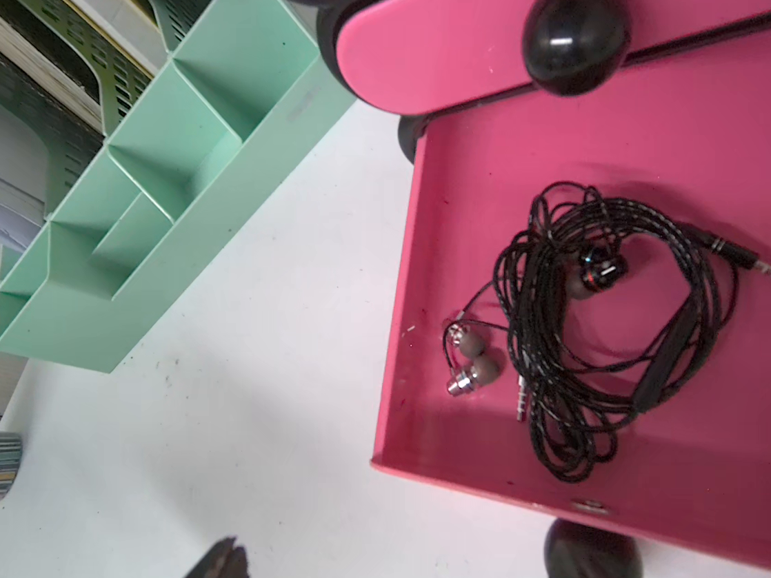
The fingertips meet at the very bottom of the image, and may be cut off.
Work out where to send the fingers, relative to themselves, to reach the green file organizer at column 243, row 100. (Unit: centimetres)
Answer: 11.4 to the left, 5.9 up, 32.1 forward
